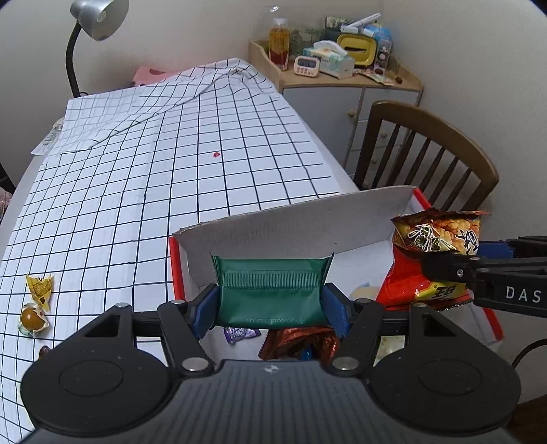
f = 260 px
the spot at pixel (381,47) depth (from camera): 0.744 meters.
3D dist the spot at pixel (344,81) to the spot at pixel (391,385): 0.853 meters.
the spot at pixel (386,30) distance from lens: 0.743 meters.
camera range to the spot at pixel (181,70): 0.790 meters.
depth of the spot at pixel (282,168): 0.446 meters.
